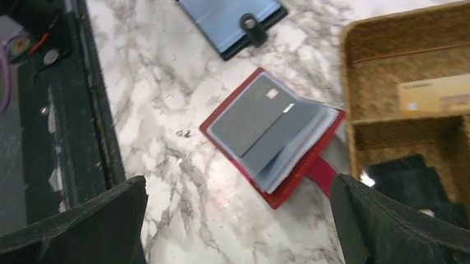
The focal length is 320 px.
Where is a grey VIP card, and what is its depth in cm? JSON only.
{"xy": [245, 120], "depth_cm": 35.4}
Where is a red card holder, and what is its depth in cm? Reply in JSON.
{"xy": [281, 193], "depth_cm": 27.8}
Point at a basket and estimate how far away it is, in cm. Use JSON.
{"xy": [461, 38], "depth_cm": 30.7}
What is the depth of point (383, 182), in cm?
28.7
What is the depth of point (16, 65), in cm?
56.2
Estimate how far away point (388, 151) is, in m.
0.302
